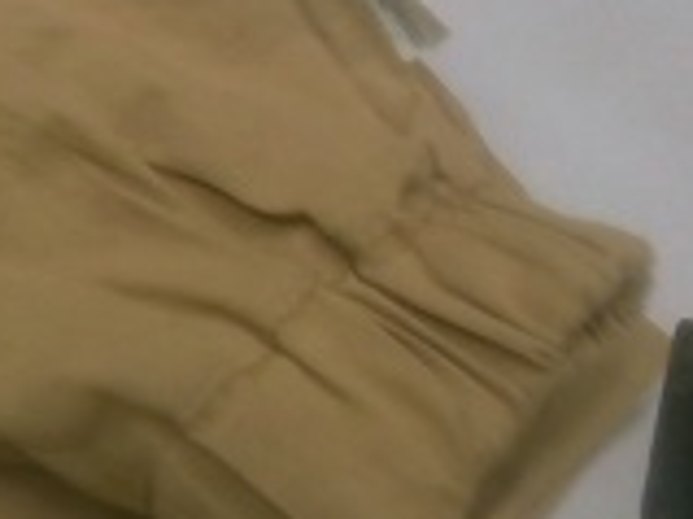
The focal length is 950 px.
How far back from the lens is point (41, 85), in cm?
19.3
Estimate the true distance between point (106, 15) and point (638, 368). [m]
0.138
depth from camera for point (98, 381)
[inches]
5.6
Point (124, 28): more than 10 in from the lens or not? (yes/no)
no
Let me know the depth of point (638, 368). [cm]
20.7
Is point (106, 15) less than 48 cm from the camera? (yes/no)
yes
